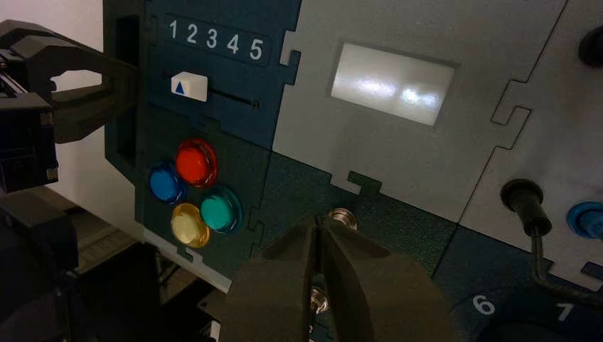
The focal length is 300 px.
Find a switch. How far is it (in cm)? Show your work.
Location: (189, 83)
Endpoints: (171, 81), (207, 89)
Apparent size = sqrt((207 - 171)^2 + (89 - 81)^2) = 37 px
Physical size: about 2.0 cm
Depth = focal length * physical size / apparent size = 300 * 2.0 / 37 = 16.2 cm
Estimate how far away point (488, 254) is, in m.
0.136
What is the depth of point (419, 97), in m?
0.134
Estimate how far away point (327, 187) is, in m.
0.164
